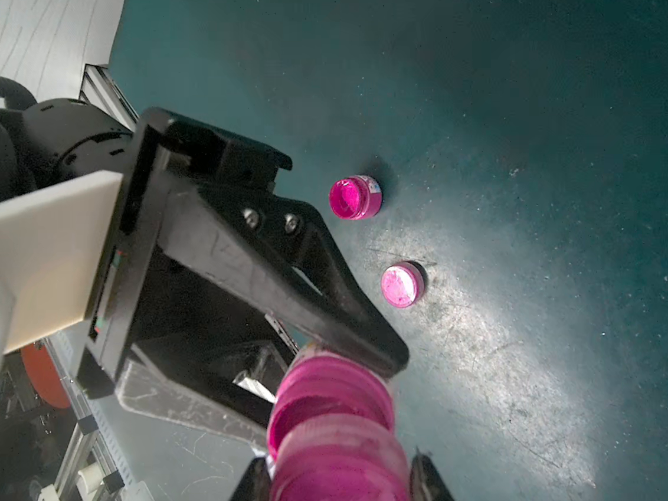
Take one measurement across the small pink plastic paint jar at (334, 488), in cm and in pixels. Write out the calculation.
True size ≈ 2.9 cm
Endpoints: (271, 488), (407, 488)
Apparent size = 407 - 271 = 136 px
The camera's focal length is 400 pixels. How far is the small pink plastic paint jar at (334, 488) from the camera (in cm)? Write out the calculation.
Depth = focal length · true size / apparent size = 400 · 2.9 / 136 = 8.5 cm
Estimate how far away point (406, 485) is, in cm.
8.6
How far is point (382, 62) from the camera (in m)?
0.315
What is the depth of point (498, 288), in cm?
28.2
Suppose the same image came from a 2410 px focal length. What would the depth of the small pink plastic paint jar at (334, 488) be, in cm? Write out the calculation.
Depth = focal length · true size / apparent size = 2410 · 2.9 / 136 = 51.4 cm
